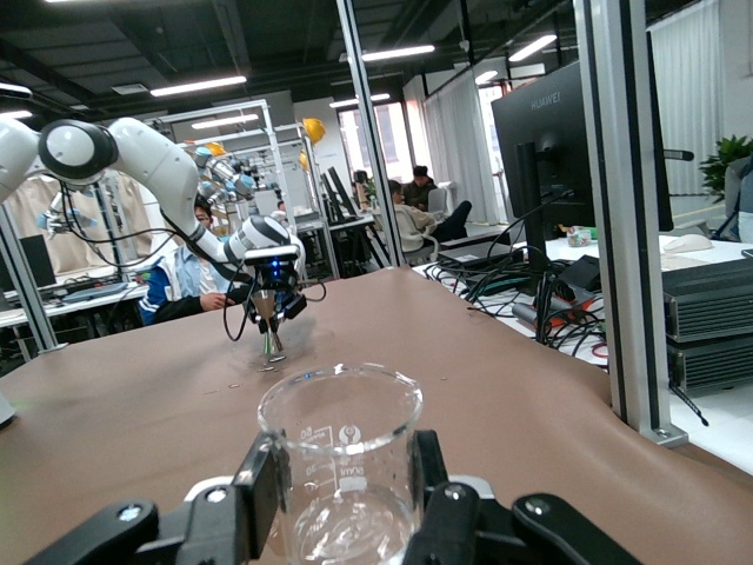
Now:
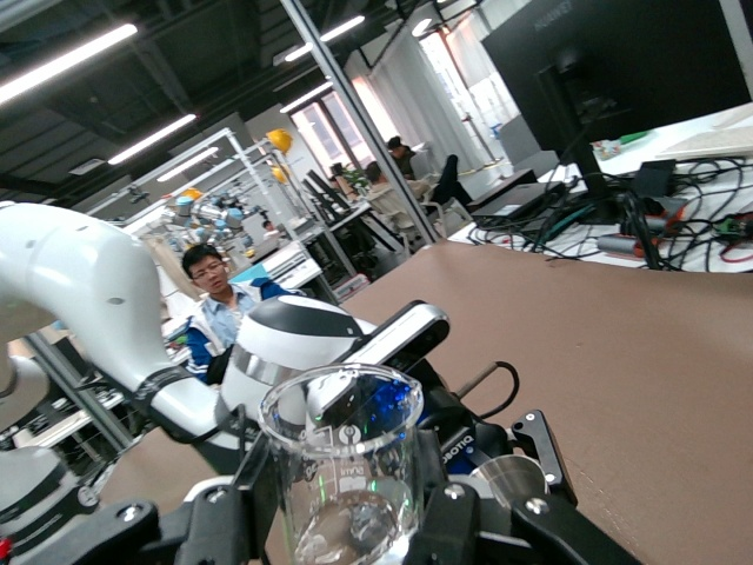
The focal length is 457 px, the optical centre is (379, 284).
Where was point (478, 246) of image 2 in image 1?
[428, 280]
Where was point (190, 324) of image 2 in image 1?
[158, 263]
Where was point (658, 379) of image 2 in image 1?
[476, 422]
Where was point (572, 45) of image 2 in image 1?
[553, 131]
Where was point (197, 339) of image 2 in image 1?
[159, 279]
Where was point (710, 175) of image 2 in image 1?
hidden
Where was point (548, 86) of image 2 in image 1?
[523, 159]
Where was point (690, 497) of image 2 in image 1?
hidden
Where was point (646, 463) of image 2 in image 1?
hidden
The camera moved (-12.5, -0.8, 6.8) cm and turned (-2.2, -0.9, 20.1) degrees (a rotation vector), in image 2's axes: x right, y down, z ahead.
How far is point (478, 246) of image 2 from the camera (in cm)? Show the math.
Same point in image 1: (428, 280)
Lens distortion: small
Corrected for the turn = (428, 280) rotated by (2.2, 0.9, -20.1) degrees = (428, 245)
Parallax in x = 428 − 478 = -50 px
Pixels from centre = 428 − 379 = 49 px
Depth = (focal length × move right − pixels from centre × move ahead) / parallax = (457 × (-12.5) − 49 × 6.8) / (-50) = (-5712.5 − 333.2) / (-50) = -6045.7 / (-50) = 120.9 cm
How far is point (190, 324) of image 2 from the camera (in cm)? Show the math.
Same point in image 1: (158, 263)
Lens distortion: small
Corrected for the turn = (158, 263) rotated by (2.2, 0.9, -20.1) degrees = (170, 321)
Parallax in x = 170 − 190 = -20 px
Pixels from centre = 170 − 379 = -209 px
Depth = (focal length × move right − pixels from centre × move ahead) / parallax = (457 × (-12.5) − (-209) × 6.8) / (-20) = (-5712.5 − (-1421.2)) / (-20) = -4291.3 / (-20) = 214.6 cm
